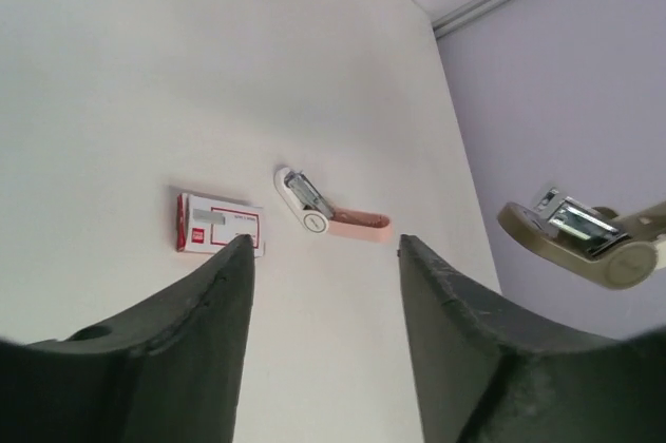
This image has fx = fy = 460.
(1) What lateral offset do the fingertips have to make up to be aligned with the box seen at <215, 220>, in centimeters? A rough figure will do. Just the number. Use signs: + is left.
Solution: 8
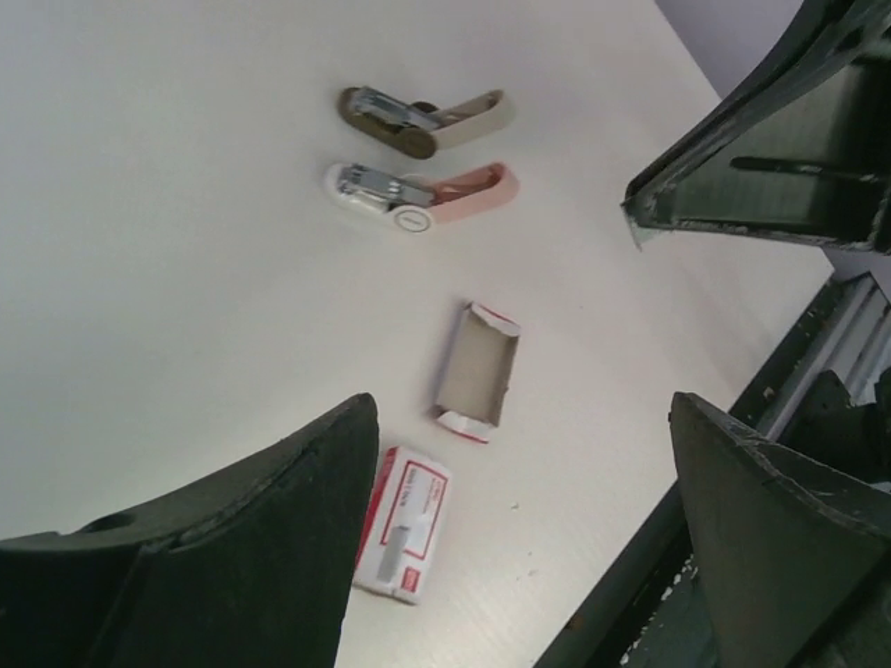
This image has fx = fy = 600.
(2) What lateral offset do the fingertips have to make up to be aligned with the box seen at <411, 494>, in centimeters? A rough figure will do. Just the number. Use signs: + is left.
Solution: 6
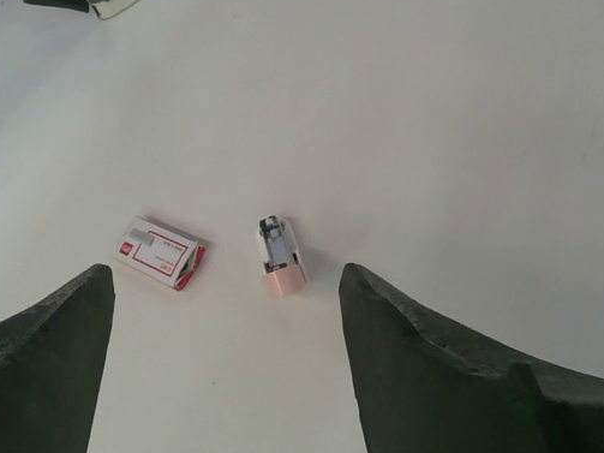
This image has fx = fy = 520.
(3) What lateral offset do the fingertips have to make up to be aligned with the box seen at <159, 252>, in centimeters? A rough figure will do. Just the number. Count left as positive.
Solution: 5
